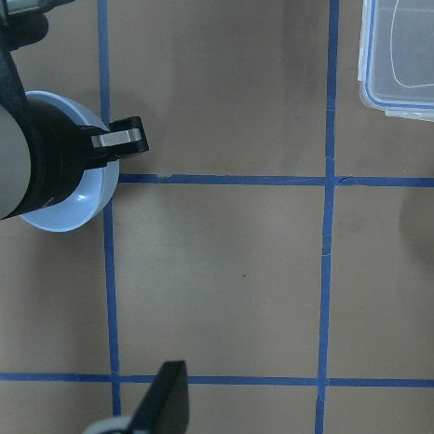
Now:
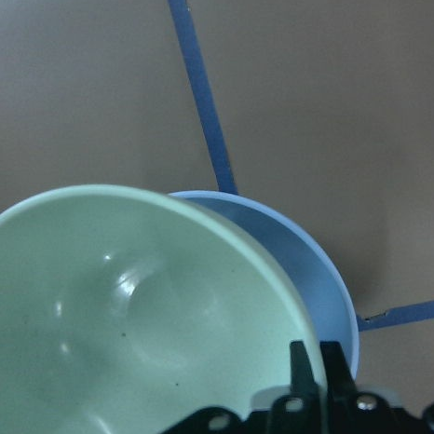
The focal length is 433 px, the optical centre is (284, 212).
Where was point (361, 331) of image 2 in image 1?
[158, 182]
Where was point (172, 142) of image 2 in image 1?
[83, 61]
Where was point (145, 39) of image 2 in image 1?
[83, 5]
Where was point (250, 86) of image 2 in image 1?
[130, 44]
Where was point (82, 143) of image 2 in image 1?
[33, 47]
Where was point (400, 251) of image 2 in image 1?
[185, 146]
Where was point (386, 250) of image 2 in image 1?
[178, 144]
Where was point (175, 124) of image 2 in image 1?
[87, 52]
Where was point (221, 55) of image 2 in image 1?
[119, 25]
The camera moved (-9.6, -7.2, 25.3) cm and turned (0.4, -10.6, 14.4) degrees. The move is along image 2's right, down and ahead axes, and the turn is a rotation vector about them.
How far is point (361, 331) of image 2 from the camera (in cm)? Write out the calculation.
In image 1: (158, 182)
Lens distortion: small
With the camera's turn undone = (158, 182) rotated by (-0.4, 10.6, -14.4) degrees = (238, 207)
Disparity in y = 207 - 331 = -124 px
Pixels from centre = 207 - 212 = -5 px
Depth = (focal length * move down - pixels from centre * move ahead) / disparity = (433 * (-7.2) - (-5) * 25.3) / (-124) = (-3117.6 - (-126.5)) / (-124) = -2991.1 / (-124) = 24.1 cm
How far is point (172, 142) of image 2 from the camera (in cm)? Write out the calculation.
In image 1: (83, 61)
Lens distortion: small
With the camera's turn undone = (83, 61) rotated by (-0.4, 10.6, -14.4) degrees = (145, 116)
Disparity in x = 145 - 172 = -27 px
Pixels from centre = 145 - 284 = -139 px
Depth = (focal length * move right - pixels from centre * move ahead) / disparity = (433 * (-9.6) - (-139) * 25.3) / (-27) = (-4156.8 - (-3516.7)) / (-27) = -640.1 / (-27) = 23.7 cm
